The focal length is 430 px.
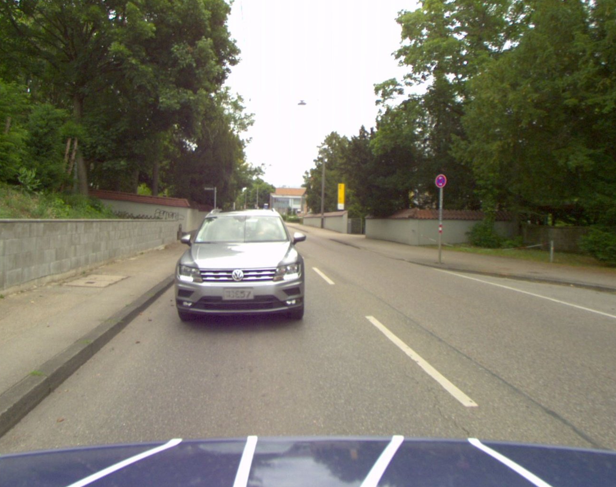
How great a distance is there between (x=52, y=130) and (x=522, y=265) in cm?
1607

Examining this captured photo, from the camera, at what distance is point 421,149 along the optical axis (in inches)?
1253

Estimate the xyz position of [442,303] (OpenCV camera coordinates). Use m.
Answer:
(2.42, 1.09, 8.51)

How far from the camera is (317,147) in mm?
63929

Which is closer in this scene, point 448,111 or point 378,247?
point 378,247

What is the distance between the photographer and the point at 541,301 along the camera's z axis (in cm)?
944

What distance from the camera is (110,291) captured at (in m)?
8.09

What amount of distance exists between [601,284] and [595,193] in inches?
188

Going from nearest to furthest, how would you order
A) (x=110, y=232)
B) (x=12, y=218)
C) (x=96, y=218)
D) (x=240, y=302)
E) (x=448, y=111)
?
(x=240, y=302), (x=12, y=218), (x=110, y=232), (x=96, y=218), (x=448, y=111)

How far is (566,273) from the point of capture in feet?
46.0

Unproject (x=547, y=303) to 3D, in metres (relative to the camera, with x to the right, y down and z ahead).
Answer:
(4.57, 1.15, 9.24)

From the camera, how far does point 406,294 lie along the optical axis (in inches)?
364

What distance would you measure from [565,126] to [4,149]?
18627 mm

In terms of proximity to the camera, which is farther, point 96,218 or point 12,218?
point 96,218

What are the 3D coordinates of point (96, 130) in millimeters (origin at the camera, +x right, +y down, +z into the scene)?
(-8975, -4727, 16886)

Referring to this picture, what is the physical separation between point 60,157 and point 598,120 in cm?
1784

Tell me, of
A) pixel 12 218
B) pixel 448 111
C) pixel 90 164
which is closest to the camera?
pixel 12 218

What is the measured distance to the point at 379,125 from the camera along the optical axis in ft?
90.7

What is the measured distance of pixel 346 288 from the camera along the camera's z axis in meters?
9.68

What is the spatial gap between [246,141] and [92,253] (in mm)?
29573

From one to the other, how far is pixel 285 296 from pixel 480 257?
14774 millimetres

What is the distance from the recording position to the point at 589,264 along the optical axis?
1687 centimetres

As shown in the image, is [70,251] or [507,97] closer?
[70,251]
